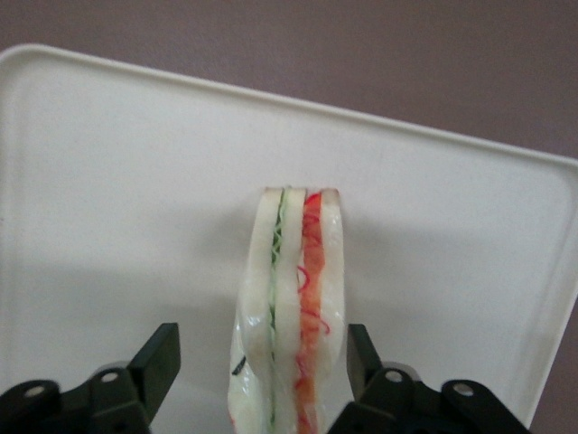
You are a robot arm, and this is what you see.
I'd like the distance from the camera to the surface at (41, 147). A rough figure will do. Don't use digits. Twenty-one centimetres
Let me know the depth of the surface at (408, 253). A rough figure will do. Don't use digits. Twenty-three centimetres
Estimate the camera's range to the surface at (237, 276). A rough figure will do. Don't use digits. Twenty-three centimetres
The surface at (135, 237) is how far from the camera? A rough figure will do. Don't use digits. Twenty-two centimetres
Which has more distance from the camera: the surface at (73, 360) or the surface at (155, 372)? The surface at (73, 360)
